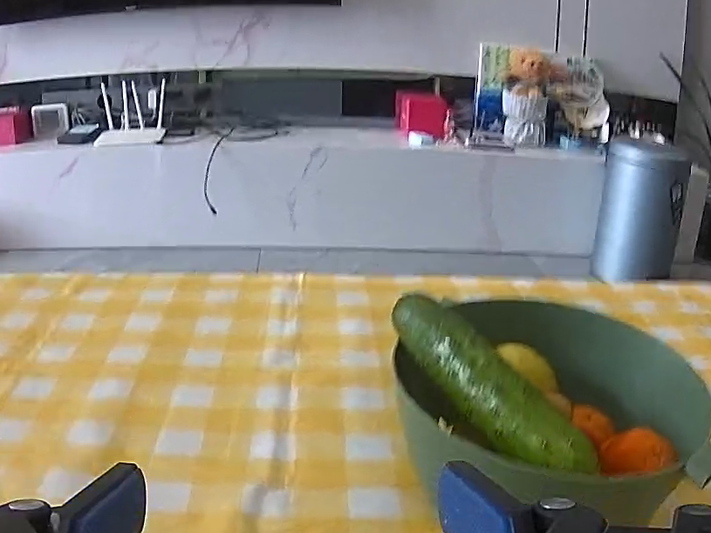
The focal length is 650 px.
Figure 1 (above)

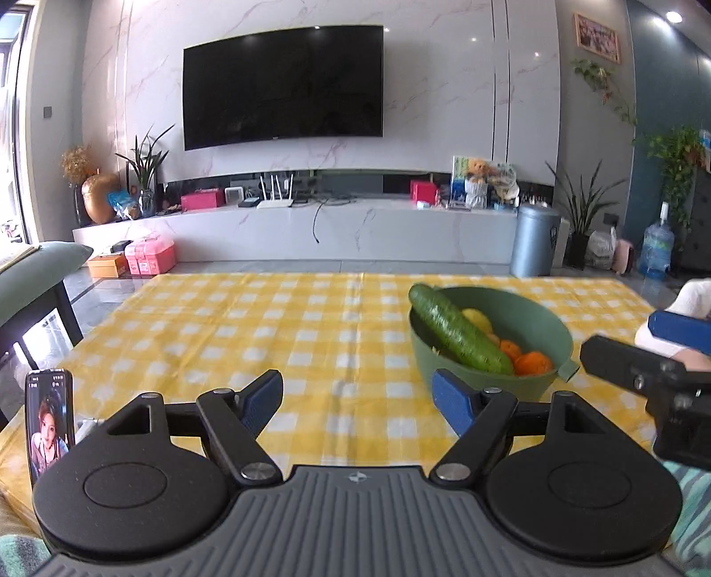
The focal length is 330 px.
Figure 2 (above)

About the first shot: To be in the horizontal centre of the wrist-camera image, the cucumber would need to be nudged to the left.
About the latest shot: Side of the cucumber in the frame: right.
